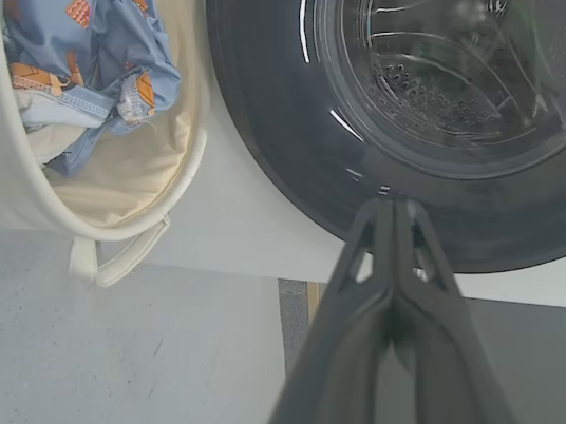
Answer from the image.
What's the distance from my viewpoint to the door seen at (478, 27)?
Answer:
18.4 inches
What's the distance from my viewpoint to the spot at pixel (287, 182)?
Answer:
21.9 inches
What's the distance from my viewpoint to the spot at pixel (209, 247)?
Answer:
26.6 inches
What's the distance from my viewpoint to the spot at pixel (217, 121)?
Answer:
23.4 inches
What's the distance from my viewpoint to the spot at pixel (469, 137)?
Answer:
19.7 inches
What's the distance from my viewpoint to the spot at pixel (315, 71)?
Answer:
20.4 inches
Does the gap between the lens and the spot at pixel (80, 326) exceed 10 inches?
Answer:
yep
